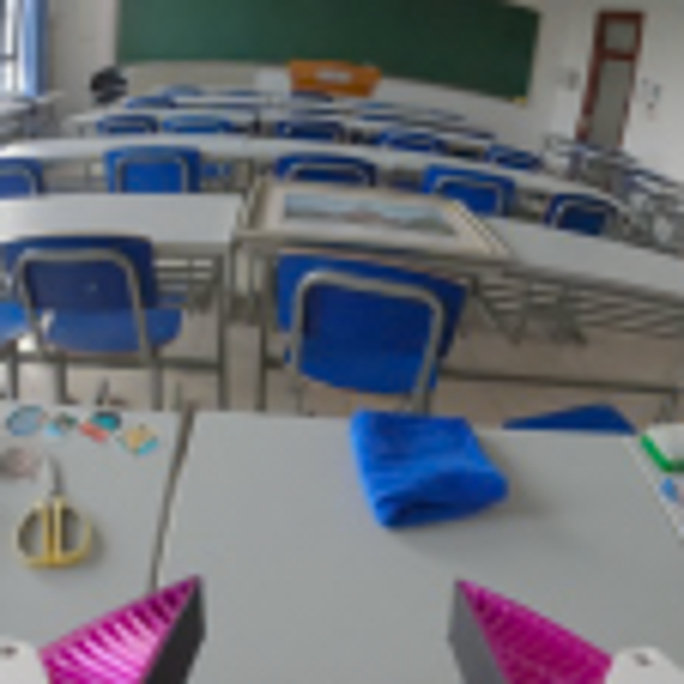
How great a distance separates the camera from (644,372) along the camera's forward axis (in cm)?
258.9

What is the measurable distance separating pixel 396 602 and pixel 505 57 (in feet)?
23.52

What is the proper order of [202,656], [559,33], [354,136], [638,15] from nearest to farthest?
[202,656]
[354,136]
[638,15]
[559,33]

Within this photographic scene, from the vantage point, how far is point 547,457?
645mm

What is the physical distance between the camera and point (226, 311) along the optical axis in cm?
146.0

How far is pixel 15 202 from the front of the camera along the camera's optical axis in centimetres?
132.6

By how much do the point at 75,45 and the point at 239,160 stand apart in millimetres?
5535

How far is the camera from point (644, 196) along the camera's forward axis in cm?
374.6

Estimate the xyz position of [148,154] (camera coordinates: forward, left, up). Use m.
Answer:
(1.874, 0.743, 0.741)

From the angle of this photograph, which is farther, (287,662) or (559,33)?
(559,33)

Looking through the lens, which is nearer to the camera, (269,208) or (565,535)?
(565,535)

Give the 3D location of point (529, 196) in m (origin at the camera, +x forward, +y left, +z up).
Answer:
(2.223, -0.840, 0.665)

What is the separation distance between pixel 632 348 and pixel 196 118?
2788 mm

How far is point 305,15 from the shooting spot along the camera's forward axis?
5.61 m

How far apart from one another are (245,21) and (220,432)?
21.401ft

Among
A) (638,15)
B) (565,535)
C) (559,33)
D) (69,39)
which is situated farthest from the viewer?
(559,33)

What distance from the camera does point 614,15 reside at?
5.02 metres

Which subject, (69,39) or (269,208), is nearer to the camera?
(269,208)

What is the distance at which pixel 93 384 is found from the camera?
183.9 centimetres

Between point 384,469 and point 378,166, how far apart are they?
5.617ft

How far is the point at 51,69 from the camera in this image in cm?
551.2

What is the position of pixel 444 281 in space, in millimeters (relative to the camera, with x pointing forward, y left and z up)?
(1020, -200, 120)

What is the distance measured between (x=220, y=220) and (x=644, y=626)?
119.3 centimetres
